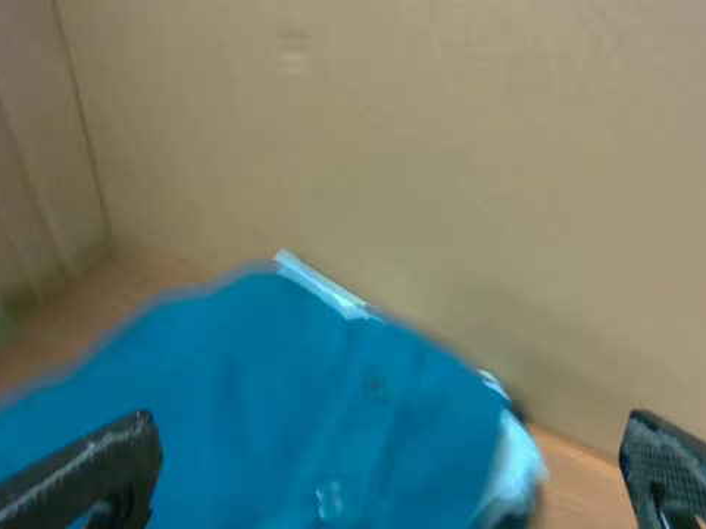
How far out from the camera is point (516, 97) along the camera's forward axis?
0.228 metres

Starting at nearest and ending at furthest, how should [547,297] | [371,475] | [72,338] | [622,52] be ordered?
[622,52]
[371,475]
[547,297]
[72,338]

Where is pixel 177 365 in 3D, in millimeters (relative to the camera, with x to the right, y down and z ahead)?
(-92, 53, 260)

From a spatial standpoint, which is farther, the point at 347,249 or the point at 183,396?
the point at 347,249

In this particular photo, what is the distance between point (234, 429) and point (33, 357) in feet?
0.729

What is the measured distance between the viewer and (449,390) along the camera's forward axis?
0.288 metres

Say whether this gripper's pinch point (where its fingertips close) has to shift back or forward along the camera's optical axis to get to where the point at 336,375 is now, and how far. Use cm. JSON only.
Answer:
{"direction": "forward", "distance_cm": 18.2}

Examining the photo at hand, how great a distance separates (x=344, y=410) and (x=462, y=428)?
2.76 inches

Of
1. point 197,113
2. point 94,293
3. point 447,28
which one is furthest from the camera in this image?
point 94,293

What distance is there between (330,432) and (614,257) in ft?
0.625

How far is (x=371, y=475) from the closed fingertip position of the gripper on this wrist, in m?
0.192

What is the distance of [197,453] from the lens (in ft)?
0.819

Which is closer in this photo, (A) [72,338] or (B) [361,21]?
(B) [361,21]

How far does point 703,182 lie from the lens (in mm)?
215

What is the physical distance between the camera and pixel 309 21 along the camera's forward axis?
24.9 centimetres

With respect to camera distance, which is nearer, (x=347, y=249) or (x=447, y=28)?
(x=447, y=28)

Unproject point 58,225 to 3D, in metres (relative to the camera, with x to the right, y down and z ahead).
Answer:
(-0.246, -0.033, 0.421)

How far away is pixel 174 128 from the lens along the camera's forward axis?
347 millimetres

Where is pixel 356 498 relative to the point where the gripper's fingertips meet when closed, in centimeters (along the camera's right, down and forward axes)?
(-0.5, 9.5, 16.7)

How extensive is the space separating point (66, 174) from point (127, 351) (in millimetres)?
219

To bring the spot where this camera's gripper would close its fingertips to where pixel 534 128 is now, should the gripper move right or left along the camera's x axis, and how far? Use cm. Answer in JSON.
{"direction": "right", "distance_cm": 8.5}

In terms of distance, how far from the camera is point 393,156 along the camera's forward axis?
11.03 inches

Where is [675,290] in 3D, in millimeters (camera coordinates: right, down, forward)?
(187, 15, 259)

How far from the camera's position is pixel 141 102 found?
34.5 cm

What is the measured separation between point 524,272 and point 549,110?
10.9 centimetres

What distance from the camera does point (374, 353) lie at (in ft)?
0.951

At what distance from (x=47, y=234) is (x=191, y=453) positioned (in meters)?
0.268
